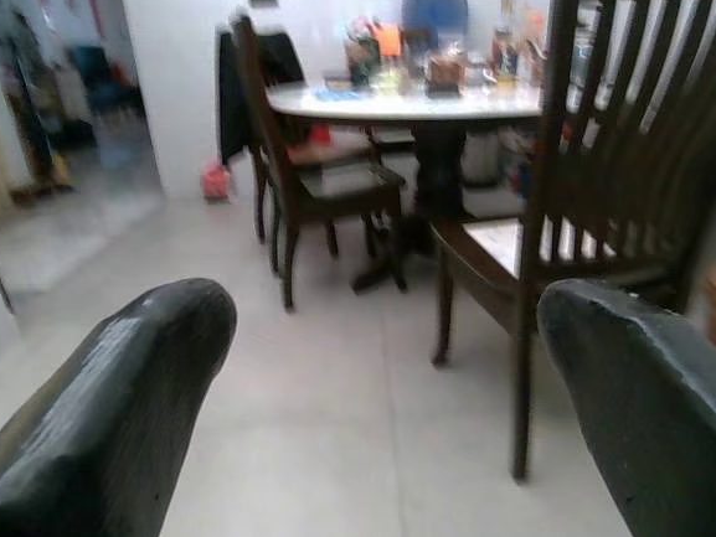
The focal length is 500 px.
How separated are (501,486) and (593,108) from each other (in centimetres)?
71.4

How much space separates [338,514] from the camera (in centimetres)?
95.1

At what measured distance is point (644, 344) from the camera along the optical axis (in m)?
0.07

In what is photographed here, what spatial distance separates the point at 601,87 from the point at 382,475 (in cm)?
80.6

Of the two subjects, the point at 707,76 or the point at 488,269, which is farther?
the point at 488,269

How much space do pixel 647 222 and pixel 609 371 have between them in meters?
0.90

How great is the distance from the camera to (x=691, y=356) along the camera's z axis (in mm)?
69

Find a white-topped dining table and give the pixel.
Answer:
[408,98]

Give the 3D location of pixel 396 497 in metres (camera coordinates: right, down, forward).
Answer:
(0.075, 0.447, 0.975)

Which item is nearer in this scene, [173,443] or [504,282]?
[173,443]

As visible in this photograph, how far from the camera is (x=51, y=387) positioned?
2.53 inches

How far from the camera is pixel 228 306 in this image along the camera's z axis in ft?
0.35

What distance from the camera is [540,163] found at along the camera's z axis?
760 mm

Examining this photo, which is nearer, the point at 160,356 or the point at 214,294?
the point at 160,356

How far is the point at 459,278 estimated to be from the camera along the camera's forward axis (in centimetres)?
112.5

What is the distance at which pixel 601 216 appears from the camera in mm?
829

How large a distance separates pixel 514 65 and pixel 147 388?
1691 millimetres

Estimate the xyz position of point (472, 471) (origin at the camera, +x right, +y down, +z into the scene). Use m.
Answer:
(0.233, 0.415, 1.021)
